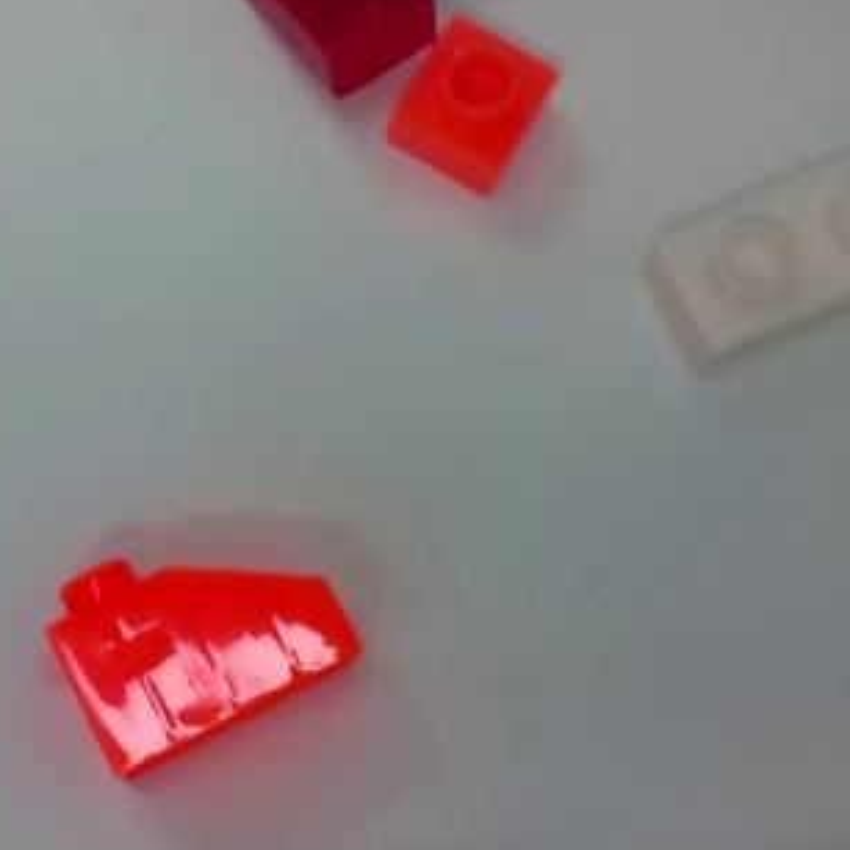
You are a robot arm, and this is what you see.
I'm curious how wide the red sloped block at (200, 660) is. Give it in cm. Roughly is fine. 2
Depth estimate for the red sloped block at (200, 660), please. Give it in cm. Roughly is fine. 19
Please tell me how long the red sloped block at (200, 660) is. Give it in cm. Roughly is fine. 3
